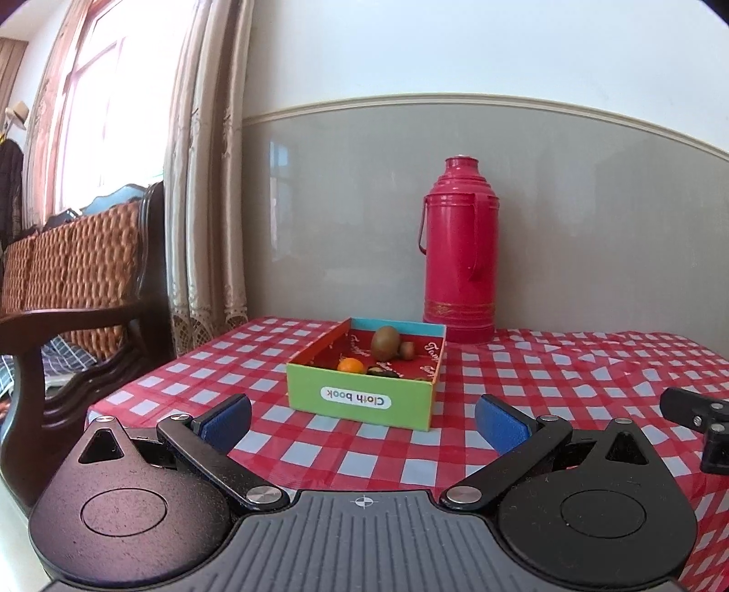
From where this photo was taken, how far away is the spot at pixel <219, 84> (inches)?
26.9 in
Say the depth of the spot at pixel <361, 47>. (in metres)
0.686 m
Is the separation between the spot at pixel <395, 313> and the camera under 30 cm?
No
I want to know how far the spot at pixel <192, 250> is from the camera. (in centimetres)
72.0 cm
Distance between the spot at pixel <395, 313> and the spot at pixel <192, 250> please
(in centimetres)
50.4 cm
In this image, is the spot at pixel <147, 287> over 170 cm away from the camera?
No
